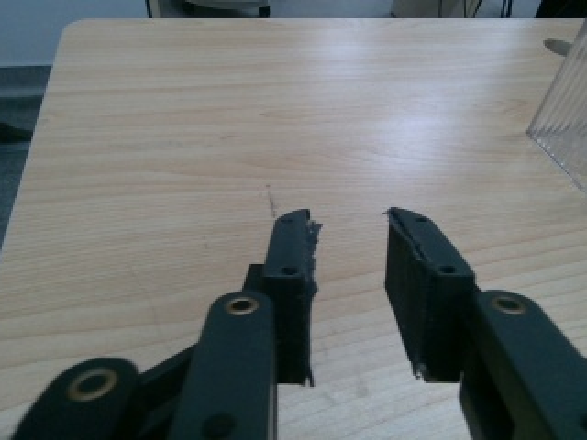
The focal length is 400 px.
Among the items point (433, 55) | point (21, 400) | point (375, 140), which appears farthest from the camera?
point (433, 55)

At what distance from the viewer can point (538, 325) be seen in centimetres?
6.3

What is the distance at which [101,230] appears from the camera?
22.8 centimetres

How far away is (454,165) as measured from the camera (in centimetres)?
29.5

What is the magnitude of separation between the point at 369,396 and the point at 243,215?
12.4cm

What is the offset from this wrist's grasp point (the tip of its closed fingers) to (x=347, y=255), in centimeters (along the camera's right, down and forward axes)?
(1.7, 1.4, 11.8)

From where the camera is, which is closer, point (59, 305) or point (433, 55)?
point (59, 305)

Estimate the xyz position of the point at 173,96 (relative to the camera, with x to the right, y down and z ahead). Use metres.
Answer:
(-0.096, -0.099, 0.321)

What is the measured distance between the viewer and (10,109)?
49.71 inches

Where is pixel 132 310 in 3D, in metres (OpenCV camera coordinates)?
(-0.079, 0.045, 0.197)

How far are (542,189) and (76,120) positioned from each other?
1.130ft

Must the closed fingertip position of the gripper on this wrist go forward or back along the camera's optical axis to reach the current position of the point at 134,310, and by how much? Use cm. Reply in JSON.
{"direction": "forward", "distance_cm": 8.5}

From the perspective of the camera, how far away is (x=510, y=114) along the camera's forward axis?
35.3 centimetres

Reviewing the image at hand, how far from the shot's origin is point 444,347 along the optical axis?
7.8 cm

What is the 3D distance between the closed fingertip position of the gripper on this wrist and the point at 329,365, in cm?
9.7

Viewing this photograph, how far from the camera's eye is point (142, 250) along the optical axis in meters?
0.221

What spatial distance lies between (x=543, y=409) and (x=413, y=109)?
32.6 centimetres

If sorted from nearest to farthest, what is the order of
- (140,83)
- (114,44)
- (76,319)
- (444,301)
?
(444,301) → (76,319) → (140,83) → (114,44)

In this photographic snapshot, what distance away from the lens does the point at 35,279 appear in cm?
20.4

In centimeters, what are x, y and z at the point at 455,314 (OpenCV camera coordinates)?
(3.2, 1.8, 7.6)

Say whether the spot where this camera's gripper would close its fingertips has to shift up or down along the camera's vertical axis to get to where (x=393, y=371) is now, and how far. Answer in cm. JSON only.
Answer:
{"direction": "down", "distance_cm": 6.6}

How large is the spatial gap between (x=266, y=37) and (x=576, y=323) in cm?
36.1

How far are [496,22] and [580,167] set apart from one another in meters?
0.311

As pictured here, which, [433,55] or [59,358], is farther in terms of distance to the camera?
[433,55]

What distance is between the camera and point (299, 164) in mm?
280

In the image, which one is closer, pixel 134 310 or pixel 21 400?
pixel 21 400

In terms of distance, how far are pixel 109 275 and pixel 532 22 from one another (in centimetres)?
59.7
